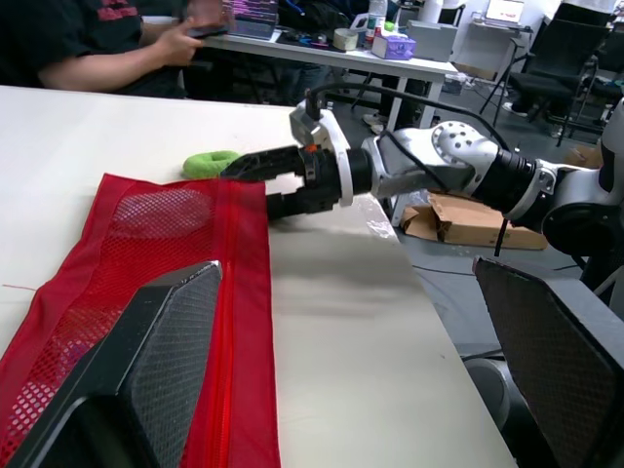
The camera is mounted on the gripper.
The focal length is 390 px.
<question>What depth does the camera see the spot at pixel (x=470, y=421) at?
Options: 12.7 cm | 6.2 cm | 25.7 cm</question>
<answer>25.7 cm</answer>
<question>How far does the spot at pixel (x=201, y=212) lie from the point of view of this shot?
Options: 16.2 cm | 168.0 cm | 35.3 cm | 77.0 cm</question>
<answer>35.3 cm</answer>
<question>Compared with the spot at pixel (x=576, y=185), is the spot at pixel (x=213, y=374) closer to the camera?
Options: No | Yes</question>
<answer>Yes</answer>
<question>For this image, is the camera closer to the spot at pixel (x=361, y=398) or not, when compared with the spot at pixel (x=565, y=381)?
Options: No | Yes</question>
<answer>No</answer>
